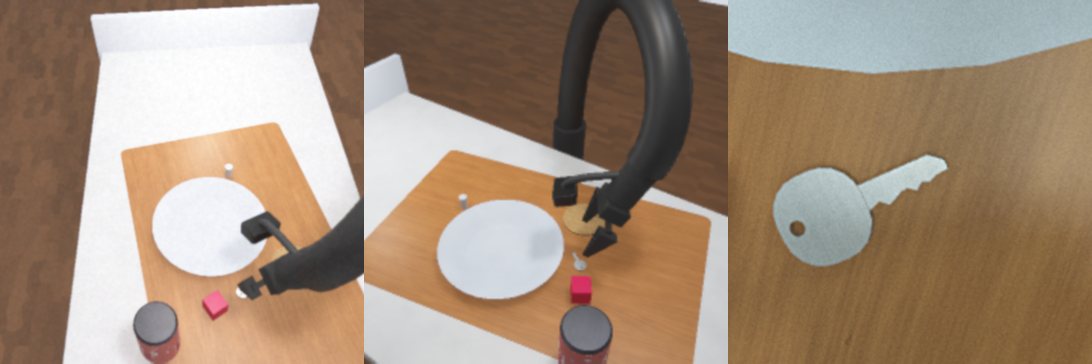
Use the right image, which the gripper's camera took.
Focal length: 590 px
1. How much distance separates the camera from the spot at pixel column 1038, row 142? Use cm.
Approximately 13.1 centimetres
2. Pick the nearer of the key at column 841, row 208 and the spot at pixel column 867, row 64.
The spot at pixel column 867, row 64
3. Find the depth of the spot at pixel column 963, row 128. Use cm.
Approximately 13.3 centimetres
